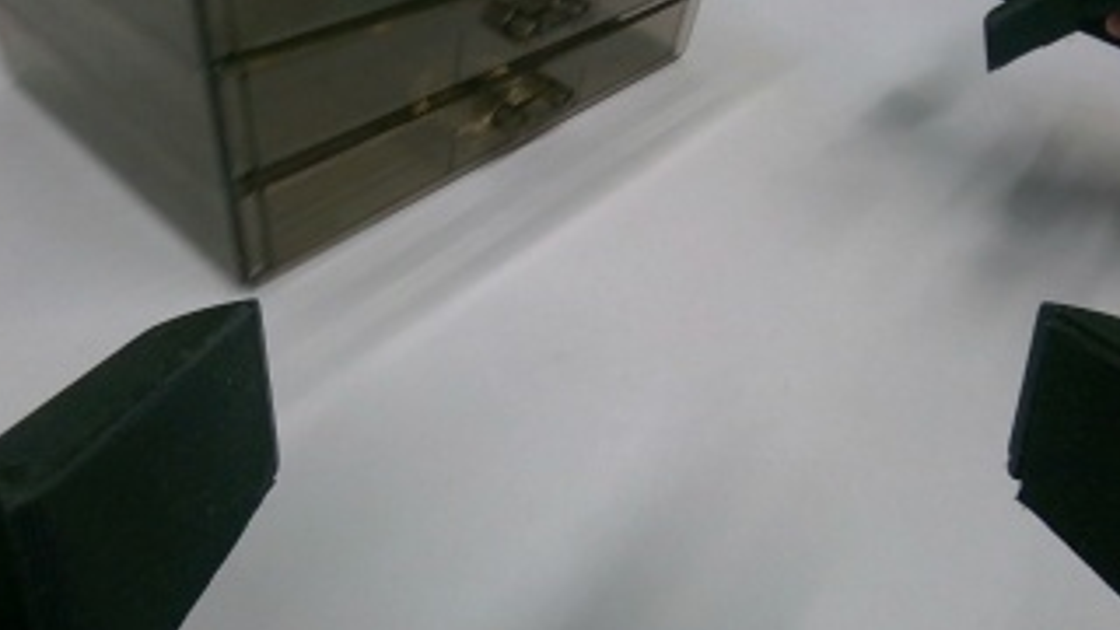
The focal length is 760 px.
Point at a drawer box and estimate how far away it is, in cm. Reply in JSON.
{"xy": [299, 26], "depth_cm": 18.0}
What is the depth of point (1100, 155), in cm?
37.5
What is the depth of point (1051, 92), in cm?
41.3
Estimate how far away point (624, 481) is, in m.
0.198
